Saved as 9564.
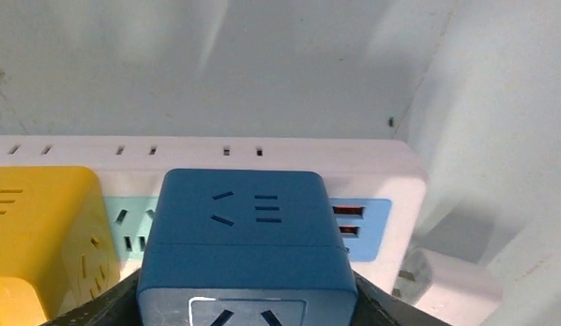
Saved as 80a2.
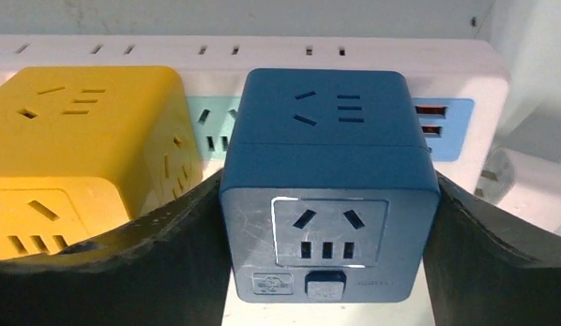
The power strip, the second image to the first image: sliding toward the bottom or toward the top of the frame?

Toward the bottom.

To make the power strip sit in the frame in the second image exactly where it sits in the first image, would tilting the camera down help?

No.

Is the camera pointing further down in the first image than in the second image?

No.

